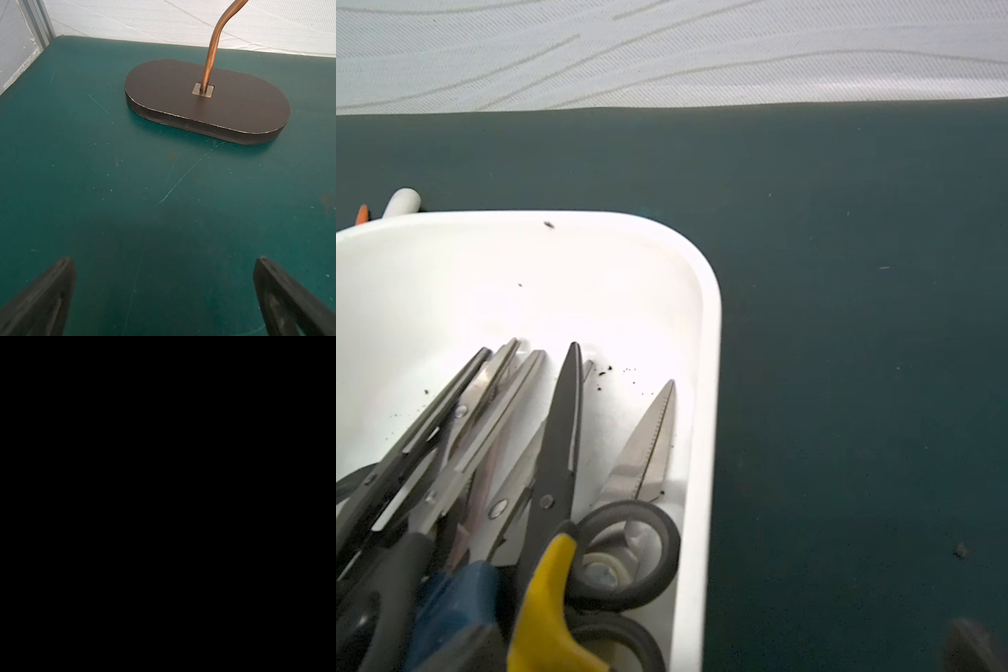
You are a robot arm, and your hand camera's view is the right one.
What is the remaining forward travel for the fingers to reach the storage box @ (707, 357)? About 66 millimeters.
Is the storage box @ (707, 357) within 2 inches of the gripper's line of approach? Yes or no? Yes
